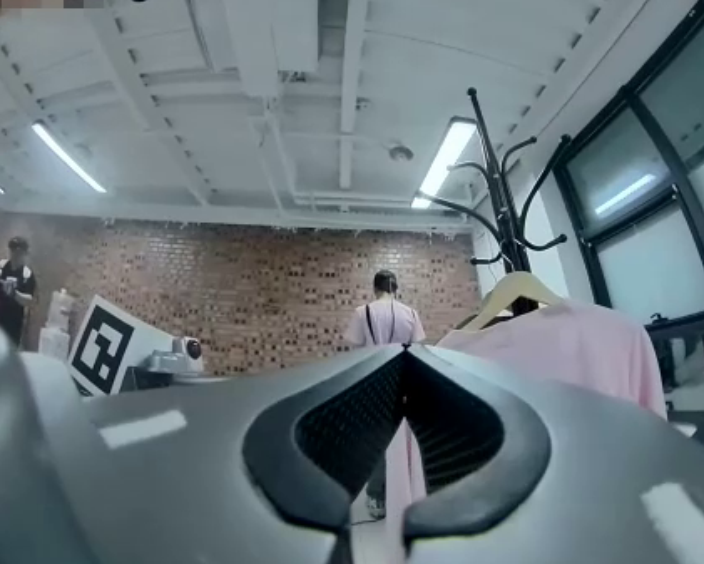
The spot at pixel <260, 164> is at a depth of 2.562 metres.
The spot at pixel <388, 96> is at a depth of 1.610 metres.
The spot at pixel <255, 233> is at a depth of 2.994 metres.
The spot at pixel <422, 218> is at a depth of 3.001 metres.
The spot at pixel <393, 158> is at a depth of 1.842 metres.
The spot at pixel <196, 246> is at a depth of 2.934 metres.
